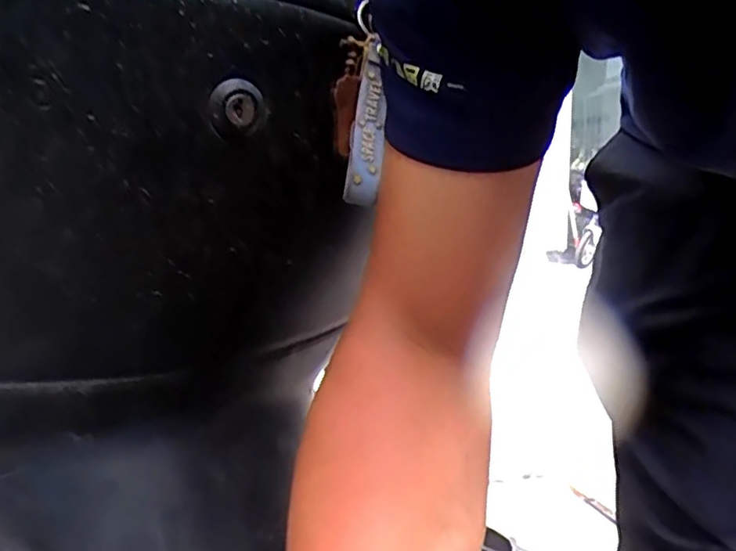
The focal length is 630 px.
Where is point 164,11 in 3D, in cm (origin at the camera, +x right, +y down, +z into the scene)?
(-8.9, -11.6, 27.5)

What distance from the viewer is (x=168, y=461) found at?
38.2 centimetres

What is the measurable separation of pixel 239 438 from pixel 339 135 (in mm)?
211

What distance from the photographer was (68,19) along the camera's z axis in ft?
0.840

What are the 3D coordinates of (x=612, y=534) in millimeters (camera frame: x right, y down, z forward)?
(449, 475, 1152)

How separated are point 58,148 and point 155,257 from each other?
0.235ft

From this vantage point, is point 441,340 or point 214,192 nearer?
point 441,340

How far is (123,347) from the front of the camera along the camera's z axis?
0.339 m

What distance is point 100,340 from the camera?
33.0cm

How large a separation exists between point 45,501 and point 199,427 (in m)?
0.094

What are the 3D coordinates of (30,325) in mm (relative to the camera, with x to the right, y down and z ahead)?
(-165, 25, 306)

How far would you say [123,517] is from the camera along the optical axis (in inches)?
14.45

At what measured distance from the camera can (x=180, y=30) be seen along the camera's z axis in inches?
11.03

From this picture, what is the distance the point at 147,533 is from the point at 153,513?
0.44 inches

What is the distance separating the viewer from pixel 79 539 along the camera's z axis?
36.4cm

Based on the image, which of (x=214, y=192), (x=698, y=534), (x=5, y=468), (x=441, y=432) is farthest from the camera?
(x=698, y=534)

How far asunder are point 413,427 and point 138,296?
0.521ft

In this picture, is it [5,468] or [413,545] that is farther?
[5,468]

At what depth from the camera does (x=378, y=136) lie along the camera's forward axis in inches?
12.95

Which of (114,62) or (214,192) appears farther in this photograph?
(214,192)

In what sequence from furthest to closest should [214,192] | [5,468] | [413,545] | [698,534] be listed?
[698,534] > [5,468] > [214,192] > [413,545]

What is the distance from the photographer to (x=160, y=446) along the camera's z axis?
37.9 cm

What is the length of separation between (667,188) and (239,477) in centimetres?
36.8
